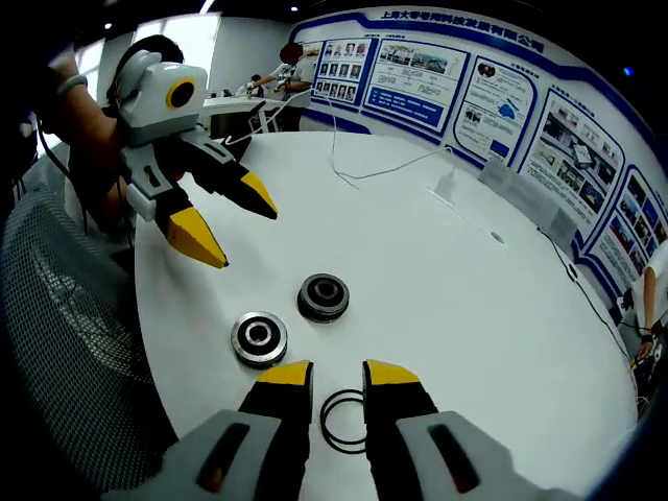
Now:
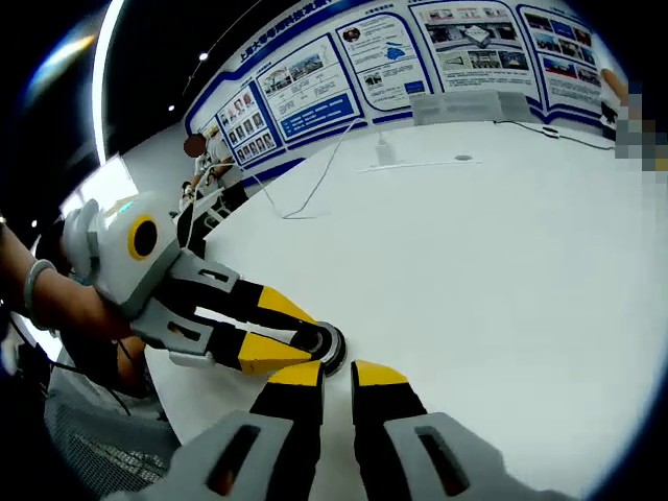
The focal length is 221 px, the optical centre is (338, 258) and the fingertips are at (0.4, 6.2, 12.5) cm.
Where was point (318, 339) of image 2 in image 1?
[333, 291]
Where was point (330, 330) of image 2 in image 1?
[344, 291]
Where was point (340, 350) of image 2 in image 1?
[341, 311]
